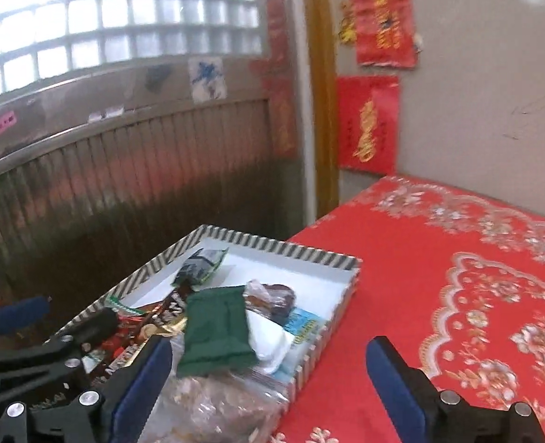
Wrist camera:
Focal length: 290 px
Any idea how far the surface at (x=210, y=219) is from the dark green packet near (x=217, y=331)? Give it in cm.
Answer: 41.2
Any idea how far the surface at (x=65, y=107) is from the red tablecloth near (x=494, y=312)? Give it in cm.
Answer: 60.7
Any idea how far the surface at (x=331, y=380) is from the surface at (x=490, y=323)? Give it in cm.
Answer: 19.4
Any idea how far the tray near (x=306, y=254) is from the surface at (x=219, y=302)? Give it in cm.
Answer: 13.3
